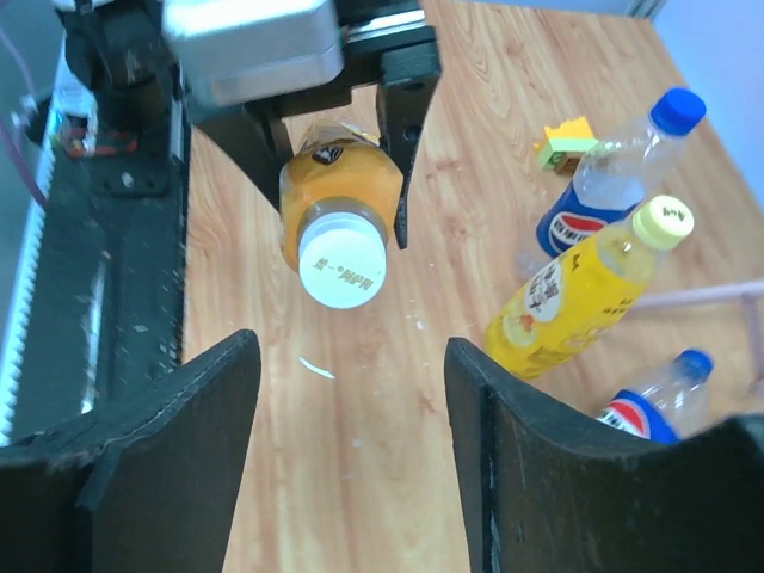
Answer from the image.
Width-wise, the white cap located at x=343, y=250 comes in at 2.9 cm.
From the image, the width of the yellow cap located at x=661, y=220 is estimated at 3.3 cm.
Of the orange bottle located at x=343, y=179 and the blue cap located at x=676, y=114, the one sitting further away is the blue cap.
